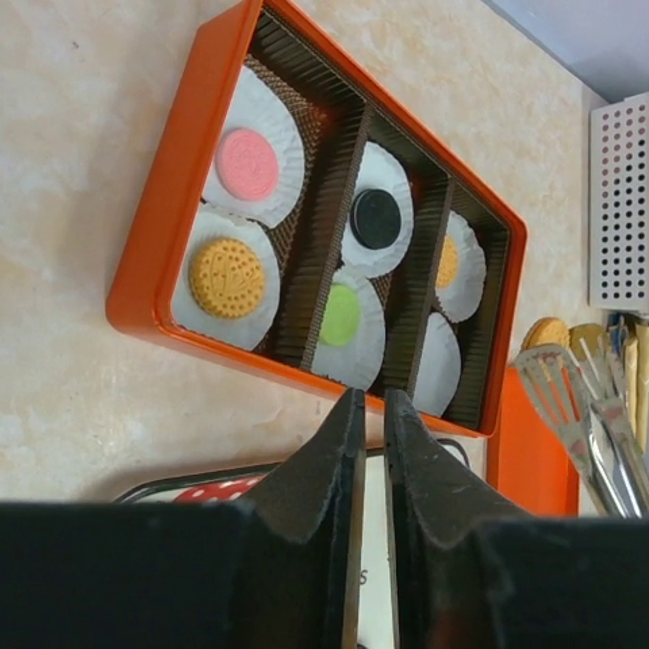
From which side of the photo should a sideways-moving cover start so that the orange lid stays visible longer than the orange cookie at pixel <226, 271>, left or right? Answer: Left.
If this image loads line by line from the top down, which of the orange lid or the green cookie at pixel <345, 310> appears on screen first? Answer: The green cookie.
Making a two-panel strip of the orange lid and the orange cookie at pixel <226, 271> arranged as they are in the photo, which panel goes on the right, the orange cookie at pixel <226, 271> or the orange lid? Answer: The orange lid.
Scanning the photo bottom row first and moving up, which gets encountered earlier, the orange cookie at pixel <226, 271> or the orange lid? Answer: The orange lid.
